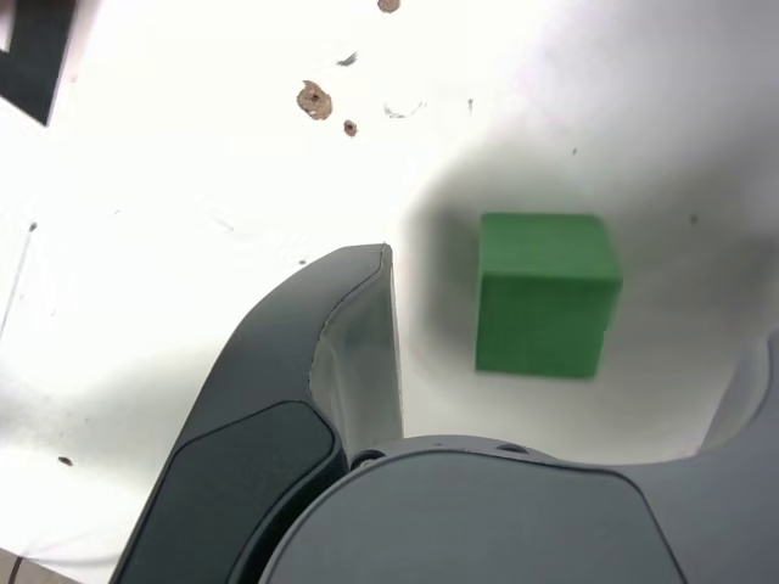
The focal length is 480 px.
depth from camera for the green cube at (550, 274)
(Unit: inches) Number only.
5.3
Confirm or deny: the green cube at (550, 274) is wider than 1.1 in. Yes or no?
Yes.
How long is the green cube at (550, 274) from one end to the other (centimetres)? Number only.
5.5
